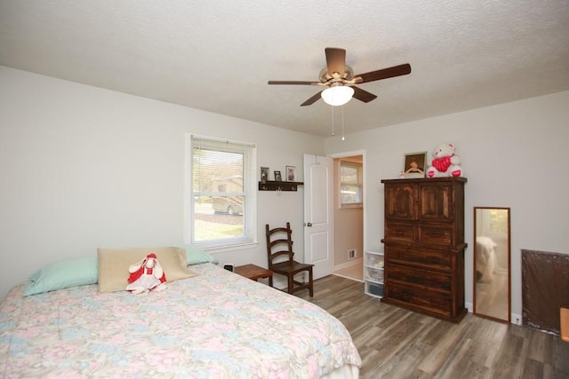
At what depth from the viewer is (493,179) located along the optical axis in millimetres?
3137

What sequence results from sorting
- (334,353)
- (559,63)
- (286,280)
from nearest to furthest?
1. (334,353)
2. (559,63)
3. (286,280)

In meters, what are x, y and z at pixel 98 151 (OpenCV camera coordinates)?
(-1.83, -0.37, 2.64)

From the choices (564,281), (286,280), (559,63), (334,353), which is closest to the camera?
(334,353)

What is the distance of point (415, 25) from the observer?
1.66m

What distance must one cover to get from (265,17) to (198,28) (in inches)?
17.5

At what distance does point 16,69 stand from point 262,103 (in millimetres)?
2157

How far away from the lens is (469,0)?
57.4 inches

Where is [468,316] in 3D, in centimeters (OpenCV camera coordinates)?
(215, 149, 315)

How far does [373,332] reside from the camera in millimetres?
2791

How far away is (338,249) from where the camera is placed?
507 centimetres

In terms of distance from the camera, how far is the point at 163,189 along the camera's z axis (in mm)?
3020

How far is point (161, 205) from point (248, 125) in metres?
1.58

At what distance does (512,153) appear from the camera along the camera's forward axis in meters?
3.02

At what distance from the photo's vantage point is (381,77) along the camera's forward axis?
1.81 metres

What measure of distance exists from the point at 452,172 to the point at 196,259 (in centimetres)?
316

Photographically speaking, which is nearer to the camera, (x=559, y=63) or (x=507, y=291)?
(x=559, y=63)

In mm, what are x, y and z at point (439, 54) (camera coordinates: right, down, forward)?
(1158, -1009, 2008)

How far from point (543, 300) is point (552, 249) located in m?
0.54

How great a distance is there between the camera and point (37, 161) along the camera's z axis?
235 cm

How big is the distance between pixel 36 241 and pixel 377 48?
10.5 feet

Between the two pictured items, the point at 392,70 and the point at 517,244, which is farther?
the point at 517,244

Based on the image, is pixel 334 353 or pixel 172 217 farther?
pixel 172 217
